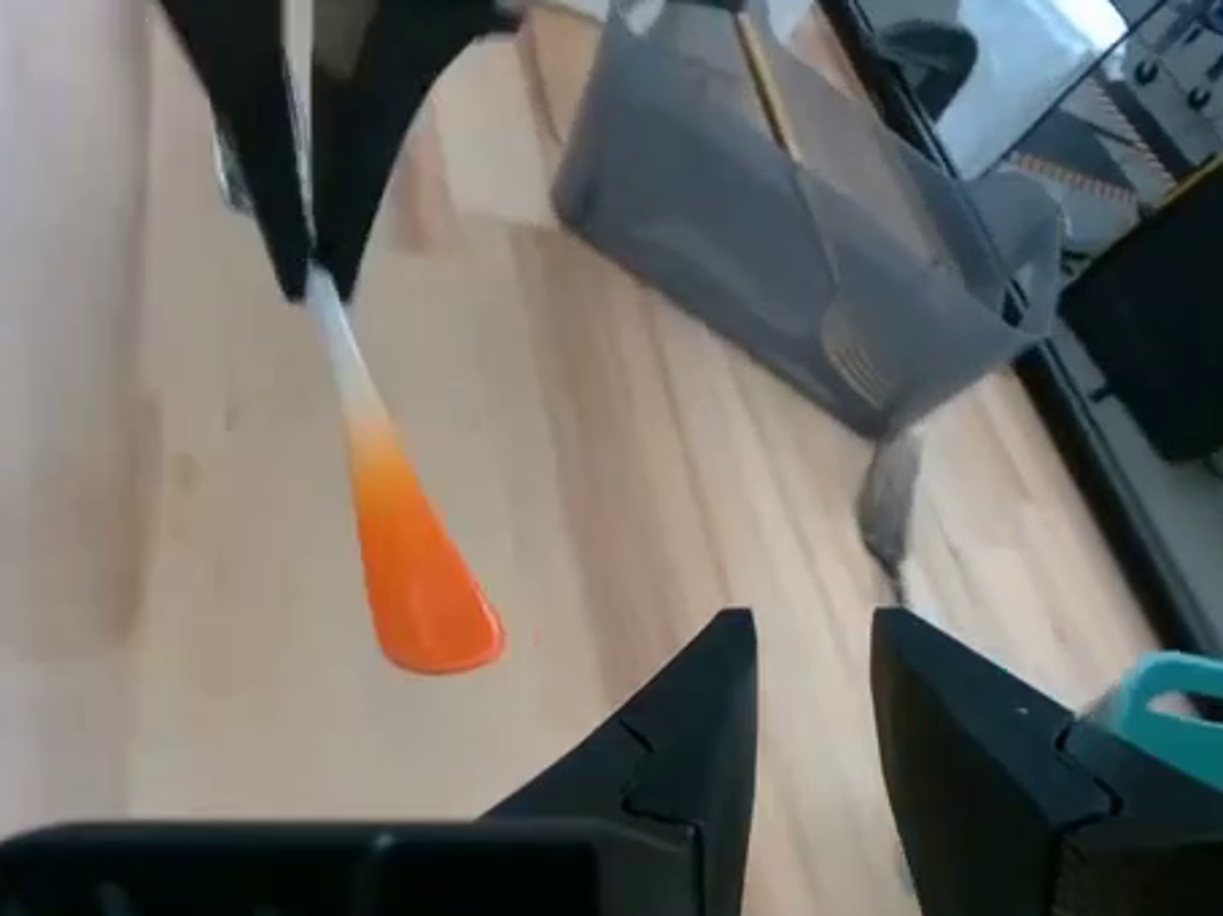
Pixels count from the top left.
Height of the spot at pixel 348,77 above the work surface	10.0 centimetres
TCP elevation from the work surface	13.9 centimetres
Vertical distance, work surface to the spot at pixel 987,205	5.9 centimetres
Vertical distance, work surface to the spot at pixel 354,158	8.4 centimetres
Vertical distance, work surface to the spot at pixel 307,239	6.4 centimetres
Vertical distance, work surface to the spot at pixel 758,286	2.9 centimetres
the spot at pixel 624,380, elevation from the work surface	0.0 centimetres
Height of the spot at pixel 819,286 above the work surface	4.5 centimetres
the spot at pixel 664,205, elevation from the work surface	3.3 centimetres
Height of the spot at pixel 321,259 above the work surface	6.0 centimetres
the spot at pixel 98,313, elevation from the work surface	0.0 centimetres
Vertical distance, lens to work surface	22.0 centimetres
